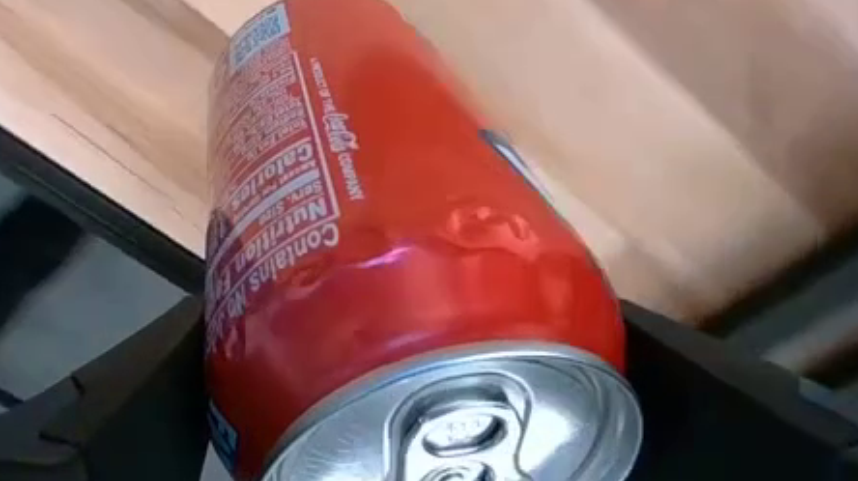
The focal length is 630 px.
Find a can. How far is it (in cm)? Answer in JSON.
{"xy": [424, 416], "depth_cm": 7.7}
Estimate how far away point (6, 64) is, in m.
0.24
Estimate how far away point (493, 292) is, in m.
0.07
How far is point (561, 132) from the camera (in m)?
0.23
